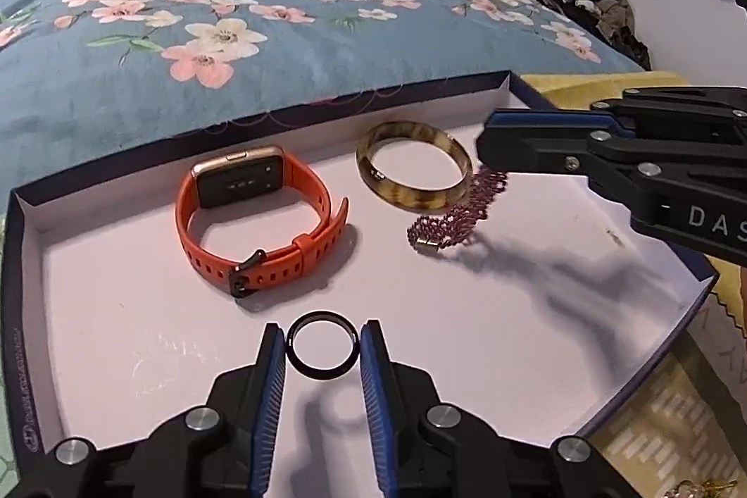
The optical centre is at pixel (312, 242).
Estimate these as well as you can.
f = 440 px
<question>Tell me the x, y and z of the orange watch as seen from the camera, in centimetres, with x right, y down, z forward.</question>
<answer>(-3.1, -2.3, 19.1)</answer>
